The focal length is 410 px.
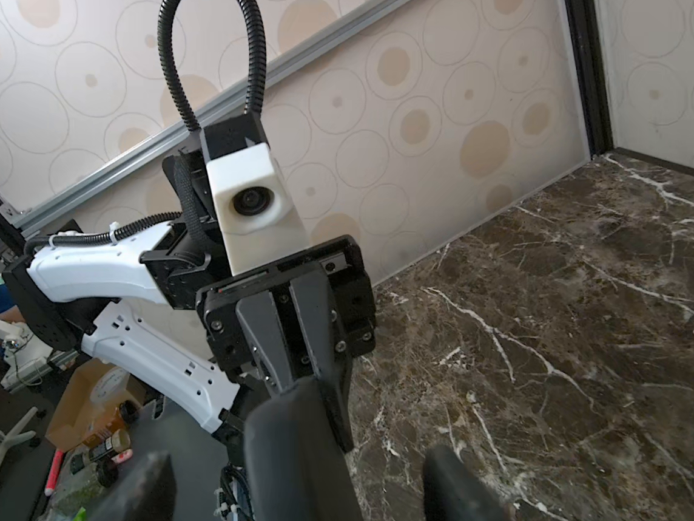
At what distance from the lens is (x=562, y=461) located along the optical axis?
477 millimetres

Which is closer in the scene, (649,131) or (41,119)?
(41,119)

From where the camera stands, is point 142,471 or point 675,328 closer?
point 142,471

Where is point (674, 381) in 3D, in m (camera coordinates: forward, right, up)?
(0.494, 0.348, -0.120)

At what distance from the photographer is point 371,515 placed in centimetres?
50.9

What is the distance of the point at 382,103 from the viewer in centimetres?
73.4

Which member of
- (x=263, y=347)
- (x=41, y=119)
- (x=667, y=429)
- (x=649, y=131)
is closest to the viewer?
(x=263, y=347)

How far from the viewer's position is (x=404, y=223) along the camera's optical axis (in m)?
0.850

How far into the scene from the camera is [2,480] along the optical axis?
210.9cm

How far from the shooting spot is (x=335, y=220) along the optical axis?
0.807 metres

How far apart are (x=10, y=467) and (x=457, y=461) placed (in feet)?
9.960

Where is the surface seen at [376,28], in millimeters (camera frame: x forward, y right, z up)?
(676, 46, 366)

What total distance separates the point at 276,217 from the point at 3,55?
64.4cm

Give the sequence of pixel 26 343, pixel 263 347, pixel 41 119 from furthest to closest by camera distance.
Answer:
pixel 26 343 → pixel 41 119 → pixel 263 347

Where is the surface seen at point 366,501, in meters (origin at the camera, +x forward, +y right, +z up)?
(0.523, 0.020, -0.275)

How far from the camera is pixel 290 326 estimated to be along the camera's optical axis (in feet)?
0.755

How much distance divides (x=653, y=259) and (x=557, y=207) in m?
0.186

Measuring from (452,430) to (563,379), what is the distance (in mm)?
147

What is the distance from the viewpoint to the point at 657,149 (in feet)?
2.571

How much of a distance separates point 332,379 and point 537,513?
379 mm

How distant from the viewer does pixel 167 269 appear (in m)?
0.330

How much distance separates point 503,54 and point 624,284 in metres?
0.419

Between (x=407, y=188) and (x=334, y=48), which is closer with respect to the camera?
(x=334, y=48)
